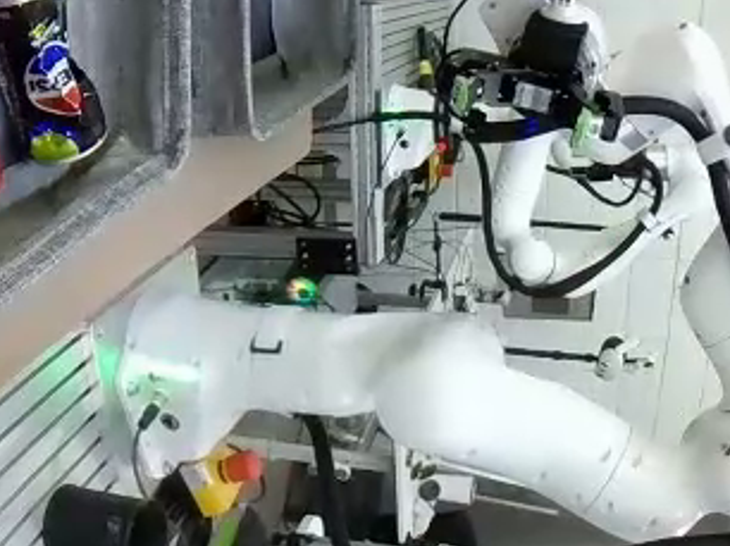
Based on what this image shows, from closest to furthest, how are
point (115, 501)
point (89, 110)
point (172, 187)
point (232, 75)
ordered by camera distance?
point (89, 110), point (232, 75), point (172, 187), point (115, 501)

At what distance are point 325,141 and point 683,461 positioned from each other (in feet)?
4.496

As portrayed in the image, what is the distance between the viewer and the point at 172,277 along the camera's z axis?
3.230ft

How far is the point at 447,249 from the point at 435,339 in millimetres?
1761

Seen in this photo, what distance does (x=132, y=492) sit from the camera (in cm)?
94.8

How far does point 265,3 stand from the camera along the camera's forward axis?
2.772 ft

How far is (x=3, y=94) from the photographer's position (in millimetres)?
470

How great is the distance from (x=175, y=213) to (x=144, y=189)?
0.677 ft

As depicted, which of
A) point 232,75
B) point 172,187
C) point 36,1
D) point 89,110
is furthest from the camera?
point 172,187

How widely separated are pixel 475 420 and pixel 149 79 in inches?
17.12

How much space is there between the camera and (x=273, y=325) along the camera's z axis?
890mm

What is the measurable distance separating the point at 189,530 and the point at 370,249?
3.570 feet

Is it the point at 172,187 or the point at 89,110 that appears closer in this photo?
the point at 89,110

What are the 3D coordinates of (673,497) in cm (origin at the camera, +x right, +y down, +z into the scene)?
(28.2, 20.7, 74.2)

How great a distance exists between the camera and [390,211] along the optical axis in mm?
2098

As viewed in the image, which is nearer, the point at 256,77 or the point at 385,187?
the point at 256,77

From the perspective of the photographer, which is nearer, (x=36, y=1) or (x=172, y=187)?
(x=36, y=1)

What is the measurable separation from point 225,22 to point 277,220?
1623mm

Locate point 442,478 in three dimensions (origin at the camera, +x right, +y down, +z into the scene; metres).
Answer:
(0.220, 0.595, 2.451)

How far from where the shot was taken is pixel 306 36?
0.896 m

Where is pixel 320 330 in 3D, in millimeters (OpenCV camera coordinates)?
(-46, 58, 885)

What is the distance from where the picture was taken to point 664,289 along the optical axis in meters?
3.523

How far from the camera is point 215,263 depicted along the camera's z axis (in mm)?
2255
